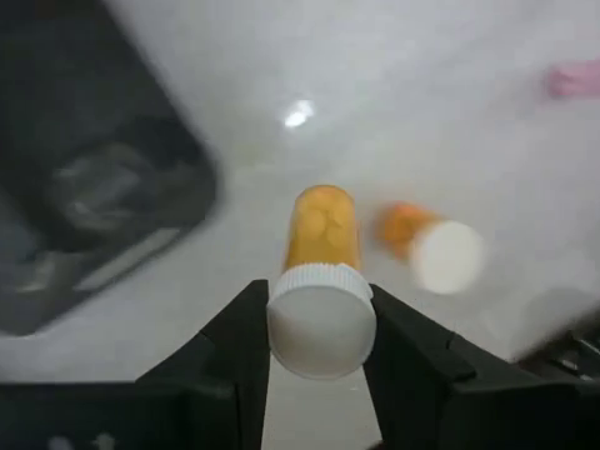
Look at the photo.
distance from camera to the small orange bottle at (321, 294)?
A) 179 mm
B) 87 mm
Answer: B
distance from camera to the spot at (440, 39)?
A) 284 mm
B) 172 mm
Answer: A
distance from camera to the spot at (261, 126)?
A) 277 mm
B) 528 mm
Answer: A
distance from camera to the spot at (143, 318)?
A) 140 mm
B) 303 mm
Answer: B
